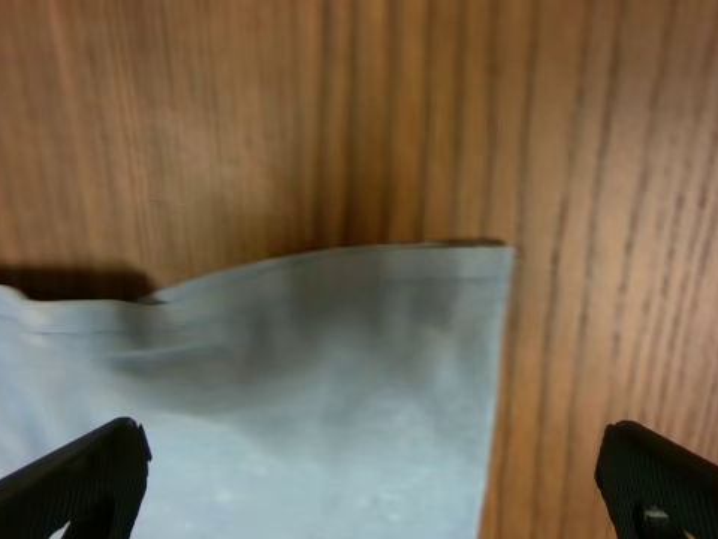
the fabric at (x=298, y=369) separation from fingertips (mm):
56
